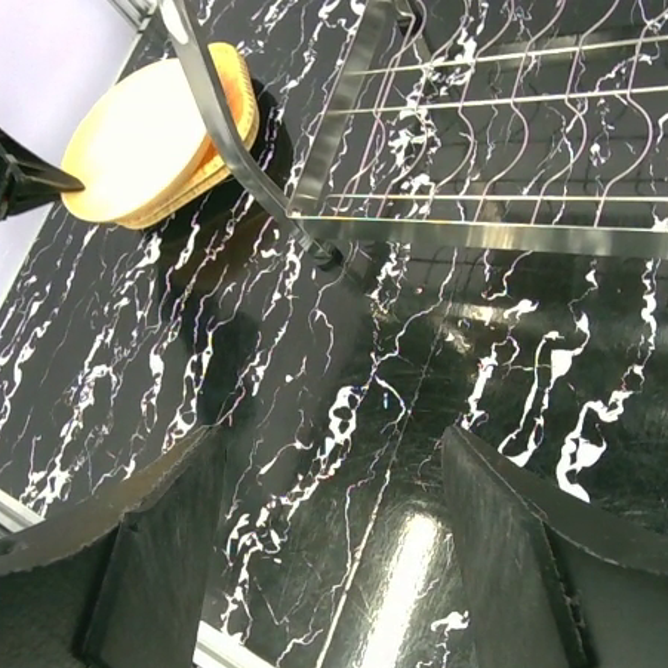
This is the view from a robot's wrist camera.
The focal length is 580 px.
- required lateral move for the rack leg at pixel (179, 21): left
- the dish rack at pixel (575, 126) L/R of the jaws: right
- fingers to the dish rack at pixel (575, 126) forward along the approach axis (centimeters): 33.1
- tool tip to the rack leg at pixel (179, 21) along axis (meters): 0.285
